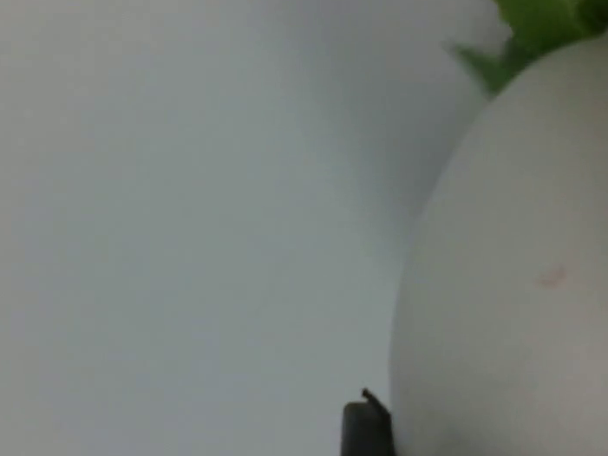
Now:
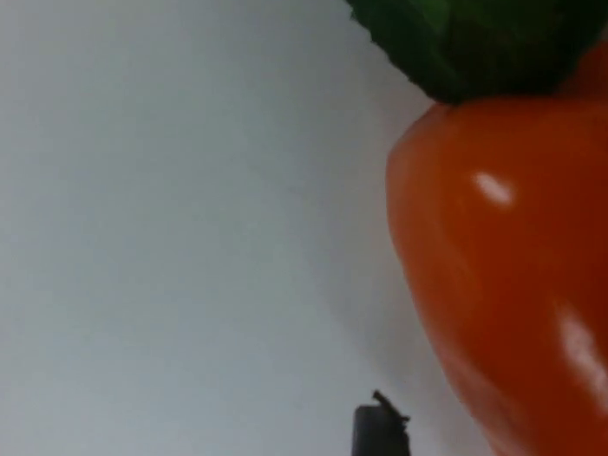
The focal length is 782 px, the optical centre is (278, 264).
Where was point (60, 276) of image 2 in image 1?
[343, 311]
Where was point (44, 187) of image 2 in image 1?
[342, 263]
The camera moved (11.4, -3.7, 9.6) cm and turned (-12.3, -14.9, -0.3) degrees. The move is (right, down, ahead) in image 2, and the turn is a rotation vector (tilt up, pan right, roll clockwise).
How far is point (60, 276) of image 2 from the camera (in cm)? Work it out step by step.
Match in image 1: (343, 311)
Lens distortion: small
Corrected for the turn = (343, 311) rotated by (12.3, 14.9, 0.3) degrees = (560, 140)
Shift in x = 560 - 60 = 500 px
Pixels from centre = 560 - 278 = 282 px
Depth = (focal length × move right - pixels from centre × move ahead) / shift = (782 × 11.4 - 282 × 9.6) / 500 = (8914.8 - 2707.2) / 500 = 6207.6 / 500 = 12.4 cm
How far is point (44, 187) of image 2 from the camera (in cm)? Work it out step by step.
Match in image 1: (342, 263)
Lens distortion: small
Corrected for the turn = (342, 263) rotated by (12.3, 14.9, 0.3) degrees = (562, 87)
Shift in x = 562 - 44 = 518 px
Pixels from centre = 562 - 278 = 284 px
Depth = (focal length × move right - pixels from centre × move ahead) / shift = (782 × 11.4 - 284 × 9.6) / 518 = (8914.8 - 2726.4) / 518 = 6188.4 / 518 = 11.9 cm
